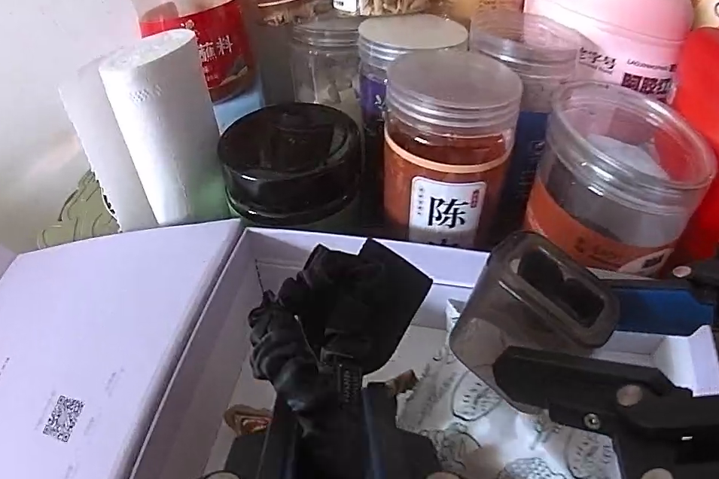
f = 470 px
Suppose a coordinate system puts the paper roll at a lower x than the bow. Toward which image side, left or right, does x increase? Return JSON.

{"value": "right"}

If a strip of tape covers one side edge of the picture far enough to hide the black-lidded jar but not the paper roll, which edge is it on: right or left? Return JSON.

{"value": "right"}

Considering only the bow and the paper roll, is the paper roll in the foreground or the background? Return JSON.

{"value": "the background"}

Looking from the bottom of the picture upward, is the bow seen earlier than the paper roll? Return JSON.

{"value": "yes"}

